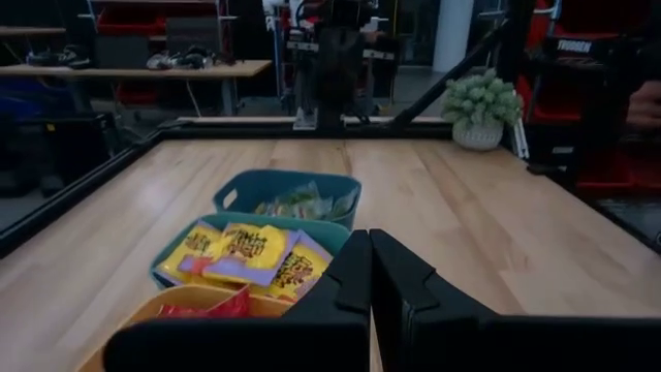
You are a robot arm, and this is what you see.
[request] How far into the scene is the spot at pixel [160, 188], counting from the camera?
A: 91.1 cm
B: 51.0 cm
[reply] B
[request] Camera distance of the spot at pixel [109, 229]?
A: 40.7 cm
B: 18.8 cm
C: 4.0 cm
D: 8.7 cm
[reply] A
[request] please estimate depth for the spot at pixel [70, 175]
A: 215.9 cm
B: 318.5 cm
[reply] A
